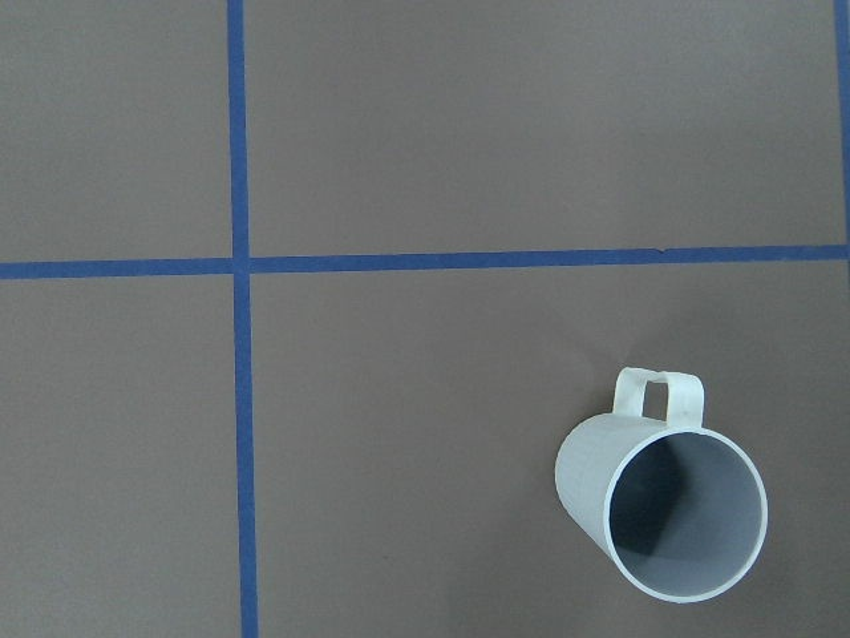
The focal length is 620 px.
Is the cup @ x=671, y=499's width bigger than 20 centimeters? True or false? false
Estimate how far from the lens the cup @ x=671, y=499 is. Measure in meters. In this image, the depth of the cup @ x=671, y=499 is roughly 0.375 meters.
